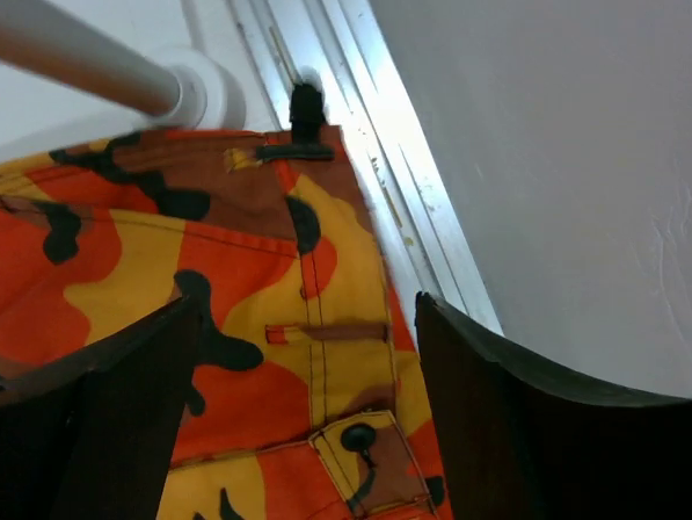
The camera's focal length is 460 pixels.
How far to go forward till I'm level with the cloth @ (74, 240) in millimeters? No need to be exact. Format: JSON
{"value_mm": 88}
What side-to-side motion aligns the claw with the cloth in millimeters? No need to be exact. Format: JSON Count left as positive.
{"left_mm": 136}
